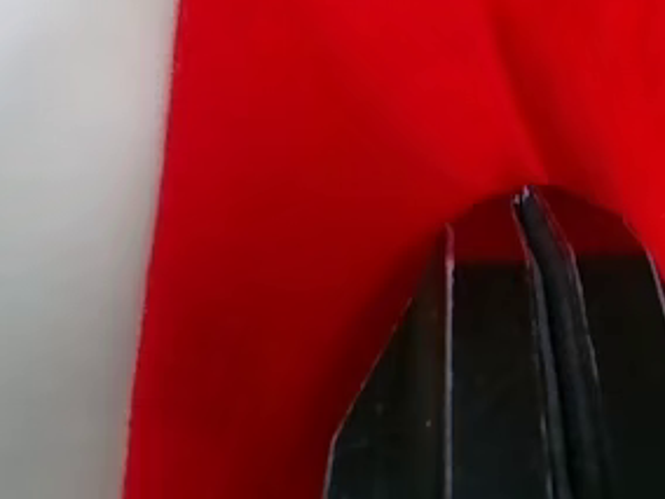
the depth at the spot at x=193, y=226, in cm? Close to 9.5 centimetres.
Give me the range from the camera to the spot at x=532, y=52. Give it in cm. About 9.6 centimetres from the camera.
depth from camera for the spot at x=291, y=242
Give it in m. Depth: 0.094 metres.
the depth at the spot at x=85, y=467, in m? Maybe 0.091 metres.
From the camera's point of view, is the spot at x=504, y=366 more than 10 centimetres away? nope
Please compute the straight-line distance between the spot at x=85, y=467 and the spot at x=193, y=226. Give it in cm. Close to 2.4 centimetres.
